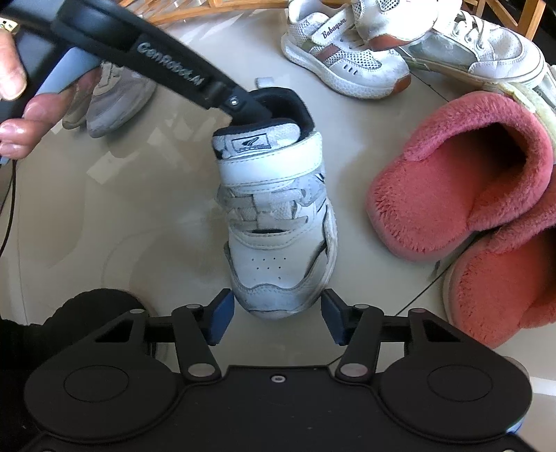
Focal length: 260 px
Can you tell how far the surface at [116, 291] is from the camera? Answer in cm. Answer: 18.2cm
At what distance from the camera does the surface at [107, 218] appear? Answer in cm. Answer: 24.1cm
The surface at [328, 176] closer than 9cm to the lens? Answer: no
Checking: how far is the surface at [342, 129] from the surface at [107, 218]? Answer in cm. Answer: 25.9cm
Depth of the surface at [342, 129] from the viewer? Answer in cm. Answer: 21.1cm
